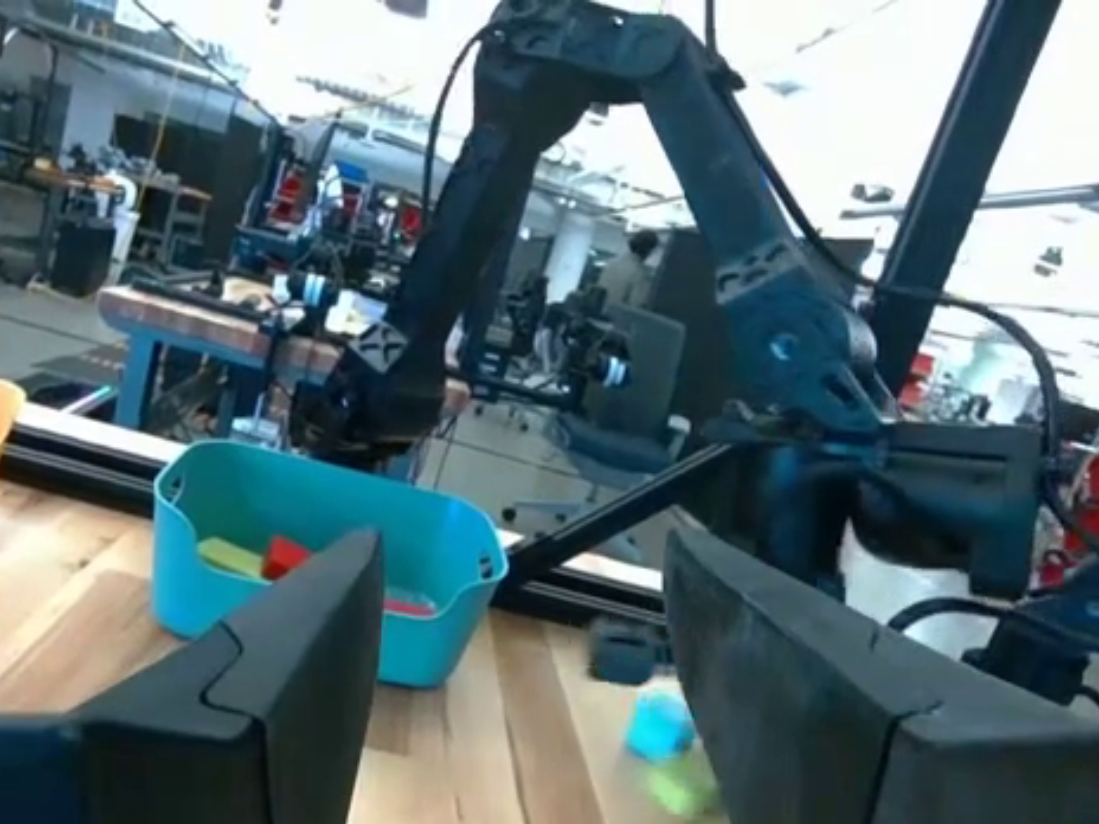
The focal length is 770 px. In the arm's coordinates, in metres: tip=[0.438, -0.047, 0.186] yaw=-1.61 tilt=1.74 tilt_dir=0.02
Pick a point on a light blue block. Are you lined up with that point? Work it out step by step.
Light blue block: pixel (659, 723)
Where the gripper would land if it went straight down: below the image
Error right in the image ≈ 0.155 m
Error up in the image ≈ 0.305 m
Image right, in the arm's axes = (cos(yaw), sin(yaw)) = (cos(-1.61), sin(-1.61)) = (-0.039, -0.999)
Image up, in the arm's axes = (-sin(yaw), cos(yaw)) = (0.999, -0.039)
Move = error right · image right + error up · image up = 0.155 · (-0.039, -0.999) + 0.305 · (0.999, -0.039) = (0.299, -0.167) m
Target = tip + move = (0.438, -0.047) + (0.299, -0.167) = (0.737, -0.214) m
Distance to move = √(0.299² + (-0.167)²) = 0.342 m
Lined up (within 0.02 m)? 0.342 ≥ 0.02, so no
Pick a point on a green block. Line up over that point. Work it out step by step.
Green block: pixel (683, 782)
Where the gripper would land if it went straight down: below the image
Error right in the image ≈ 0.168 m
Error up in the image ≈ 0.279 m
Image right, in the arm's axes = (cos(yaw), sin(yaw)) = (cos(-1.61), sin(-1.61)) = (-0.039, -0.999)
Image up, in the arm's axes = (-sin(yaw), cos(yaw)) = (0.999, -0.039)
Move = error right · image right + error up · image up = 0.168 · (-0.039, -0.999) + 0.279 · (0.999, -0.039) = (0.272, -0.179) m
Target = tip + move = (0.438, -0.047) + (0.272, -0.179) = (0.710, -0.226) m
Distance to move = √(0.272² + (-0.179)²) = 0.326 m
Lined up already (within 0.02 m)? 0.326 ≥ 0.02, so no
